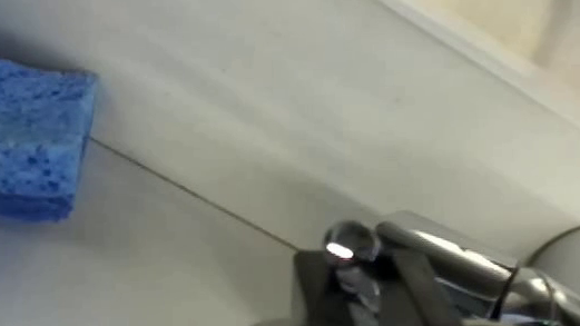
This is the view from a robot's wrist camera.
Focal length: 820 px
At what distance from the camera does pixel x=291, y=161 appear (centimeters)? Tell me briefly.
The estimated depth of pixel x=291, y=161 from the camera is 26.4 centimeters.

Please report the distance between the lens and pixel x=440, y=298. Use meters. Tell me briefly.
The depth of pixel x=440, y=298 is 0.147 meters.

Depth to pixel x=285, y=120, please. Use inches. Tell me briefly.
Relative to the camera, pixel x=285, y=120 sits at a depth of 10.0 inches.

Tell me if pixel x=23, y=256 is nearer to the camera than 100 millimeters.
no

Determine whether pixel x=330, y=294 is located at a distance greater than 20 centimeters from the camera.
no

